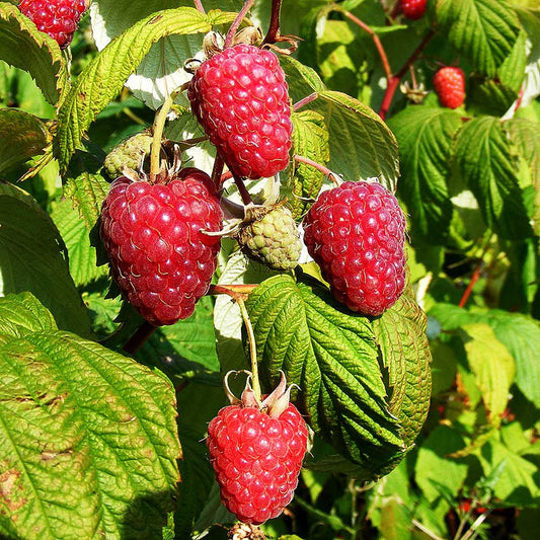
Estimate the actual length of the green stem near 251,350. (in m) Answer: about 0.018 m
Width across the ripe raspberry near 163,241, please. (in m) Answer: about 0.019 m
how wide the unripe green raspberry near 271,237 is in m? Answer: about 0.010 m
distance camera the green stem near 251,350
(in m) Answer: about 0.183 m
